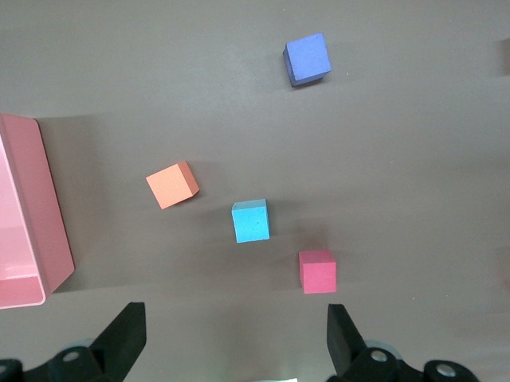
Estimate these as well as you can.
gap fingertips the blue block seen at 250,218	0.359 m
